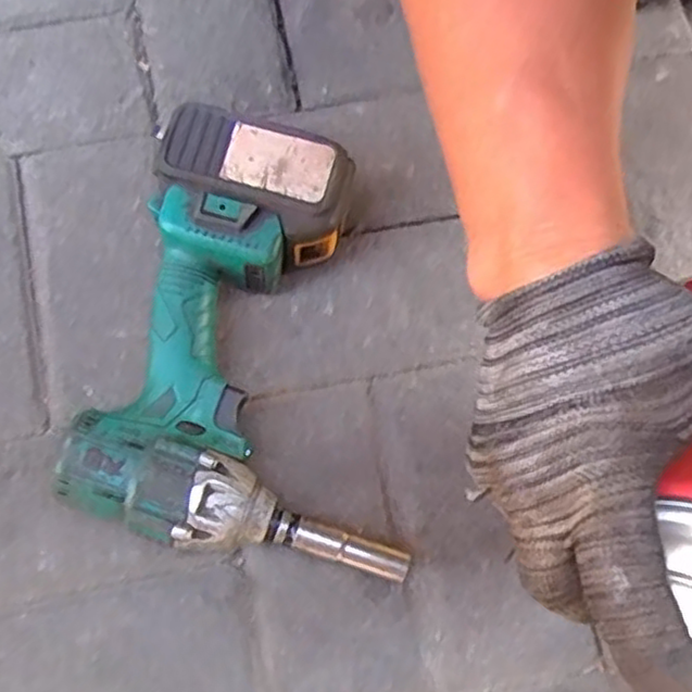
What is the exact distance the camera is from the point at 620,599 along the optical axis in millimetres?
208

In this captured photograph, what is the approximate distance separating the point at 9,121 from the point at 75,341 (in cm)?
16.7

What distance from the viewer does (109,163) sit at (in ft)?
1.70

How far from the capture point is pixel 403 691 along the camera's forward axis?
1.396 feet

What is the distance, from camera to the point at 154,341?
42.6 centimetres

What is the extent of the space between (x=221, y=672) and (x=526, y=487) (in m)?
0.26

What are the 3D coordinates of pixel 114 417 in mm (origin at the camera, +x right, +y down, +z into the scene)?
(-129, 40, 410)

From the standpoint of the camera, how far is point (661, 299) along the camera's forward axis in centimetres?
25.1

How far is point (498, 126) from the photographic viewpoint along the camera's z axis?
283 mm

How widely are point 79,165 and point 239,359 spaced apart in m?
0.18

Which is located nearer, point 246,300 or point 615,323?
point 615,323

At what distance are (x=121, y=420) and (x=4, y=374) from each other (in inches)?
4.34

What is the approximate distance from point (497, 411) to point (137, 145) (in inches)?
14.29

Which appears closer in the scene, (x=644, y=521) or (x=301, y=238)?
(x=644, y=521)

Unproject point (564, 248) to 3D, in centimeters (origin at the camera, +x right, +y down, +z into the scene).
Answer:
(7.4, -3.3, 26.3)

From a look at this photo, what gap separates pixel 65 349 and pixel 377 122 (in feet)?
0.86

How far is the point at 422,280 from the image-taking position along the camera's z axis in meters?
0.50

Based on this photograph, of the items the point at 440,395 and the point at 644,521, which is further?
the point at 440,395

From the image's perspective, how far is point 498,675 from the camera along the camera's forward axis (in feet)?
1.42

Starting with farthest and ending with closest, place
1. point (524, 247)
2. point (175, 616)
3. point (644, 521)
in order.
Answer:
point (175, 616) > point (524, 247) > point (644, 521)

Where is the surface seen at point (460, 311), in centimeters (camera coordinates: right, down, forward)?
(7.4, -2.2, 49.7)

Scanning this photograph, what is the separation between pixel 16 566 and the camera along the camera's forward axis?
0.43 metres

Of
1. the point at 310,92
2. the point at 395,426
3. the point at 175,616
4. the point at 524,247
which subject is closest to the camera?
the point at 524,247
